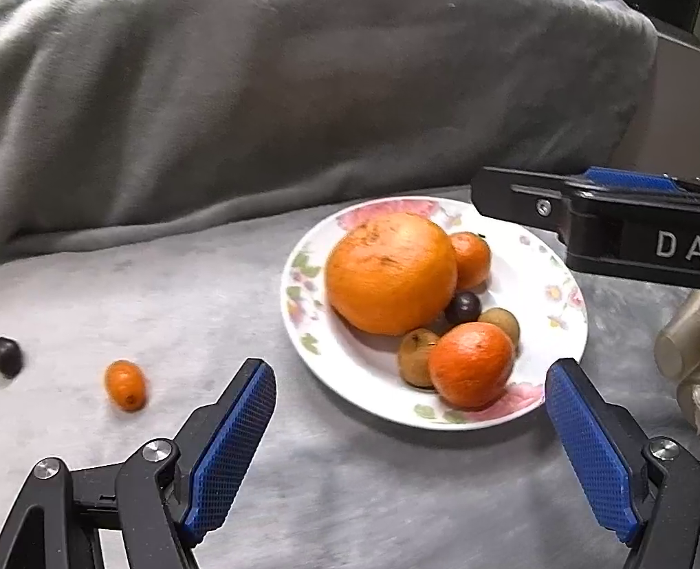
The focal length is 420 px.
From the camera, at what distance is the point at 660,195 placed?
0.080 m

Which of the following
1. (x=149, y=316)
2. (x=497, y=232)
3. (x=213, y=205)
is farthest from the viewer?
(x=213, y=205)

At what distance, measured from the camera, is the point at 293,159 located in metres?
0.318

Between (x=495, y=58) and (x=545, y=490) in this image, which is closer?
(x=545, y=490)

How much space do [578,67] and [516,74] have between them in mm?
75

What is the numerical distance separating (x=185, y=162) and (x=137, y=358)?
14.4 cm

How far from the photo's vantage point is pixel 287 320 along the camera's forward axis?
0.217 meters

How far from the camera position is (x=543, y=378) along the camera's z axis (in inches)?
7.76

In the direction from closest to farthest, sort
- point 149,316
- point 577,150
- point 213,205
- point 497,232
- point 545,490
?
point 545,490 → point 149,316 → point 497,232 → point 213,205 → point 577,150

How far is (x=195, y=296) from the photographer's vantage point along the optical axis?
265 millimetres

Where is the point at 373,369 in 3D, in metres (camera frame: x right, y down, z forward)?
(0.012, 0.045, 0.220)

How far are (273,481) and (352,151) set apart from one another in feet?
0.823

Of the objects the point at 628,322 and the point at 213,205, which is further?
the point at 213,205

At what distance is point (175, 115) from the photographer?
0.851ft

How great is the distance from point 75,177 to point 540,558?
0.375 m

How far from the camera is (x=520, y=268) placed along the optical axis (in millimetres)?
267

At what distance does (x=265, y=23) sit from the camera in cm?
23.0

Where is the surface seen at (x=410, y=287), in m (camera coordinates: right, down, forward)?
(0.030, 0.002, 0.206)

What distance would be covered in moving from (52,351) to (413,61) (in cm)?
32.5

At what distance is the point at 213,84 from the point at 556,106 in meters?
0.305

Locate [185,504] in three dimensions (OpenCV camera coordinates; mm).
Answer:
(-33, 43, 70)

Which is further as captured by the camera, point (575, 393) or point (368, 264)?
point (368, 264)

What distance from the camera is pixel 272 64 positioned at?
0.253 m
